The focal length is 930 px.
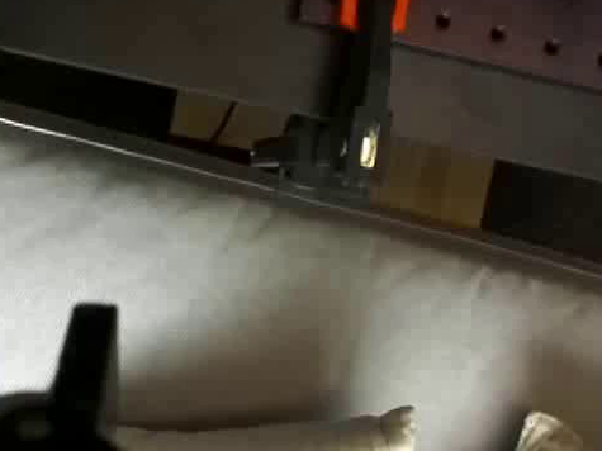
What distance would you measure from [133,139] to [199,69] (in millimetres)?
331

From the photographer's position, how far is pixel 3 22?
44.1cm

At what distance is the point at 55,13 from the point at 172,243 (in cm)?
32.0

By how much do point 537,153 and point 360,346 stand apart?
315 millimetres

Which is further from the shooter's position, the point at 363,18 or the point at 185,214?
the point at 185,214

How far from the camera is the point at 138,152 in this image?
2.497 ft

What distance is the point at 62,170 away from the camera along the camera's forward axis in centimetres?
72.4

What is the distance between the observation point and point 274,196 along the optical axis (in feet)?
2.54

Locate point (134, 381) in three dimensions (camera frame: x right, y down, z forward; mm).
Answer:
(-135, 127, 740)

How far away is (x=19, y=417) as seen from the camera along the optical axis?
0.11 metres

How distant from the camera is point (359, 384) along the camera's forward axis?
778 millimetres

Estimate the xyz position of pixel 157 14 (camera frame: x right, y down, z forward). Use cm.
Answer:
(-7.1, -10.3, 45.4)

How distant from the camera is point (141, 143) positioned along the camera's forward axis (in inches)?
30.79

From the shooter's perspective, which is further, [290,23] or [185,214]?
[185,214]

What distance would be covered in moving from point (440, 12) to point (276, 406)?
1.297 feet

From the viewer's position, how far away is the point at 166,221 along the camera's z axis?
2.430 feet

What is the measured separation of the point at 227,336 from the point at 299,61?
0.34m

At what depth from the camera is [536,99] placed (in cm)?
50.0

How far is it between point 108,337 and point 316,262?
63.1 centimetres

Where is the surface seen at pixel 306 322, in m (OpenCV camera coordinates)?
(0.003, 0.080, 0.767)

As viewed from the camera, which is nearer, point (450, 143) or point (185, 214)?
point (450, 143)
